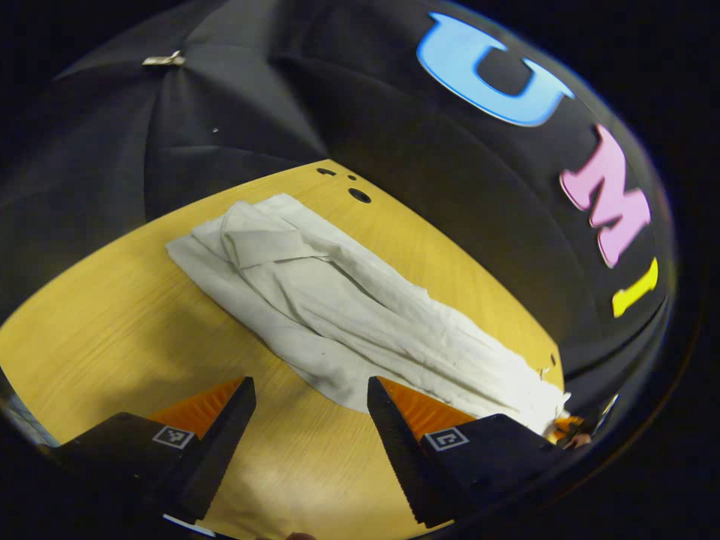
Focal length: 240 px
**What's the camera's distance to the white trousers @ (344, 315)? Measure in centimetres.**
Looks like 22.0cm.

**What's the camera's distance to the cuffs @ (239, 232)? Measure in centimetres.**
Looks like 21.4cm.

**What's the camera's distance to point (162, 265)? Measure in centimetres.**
Looks like 14.9cm.

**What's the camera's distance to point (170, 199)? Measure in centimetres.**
Looks like 42.3cm.

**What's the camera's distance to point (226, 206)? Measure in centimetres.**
Looks like 24.1cm.

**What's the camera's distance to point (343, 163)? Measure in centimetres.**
Looks like 57.9cm.

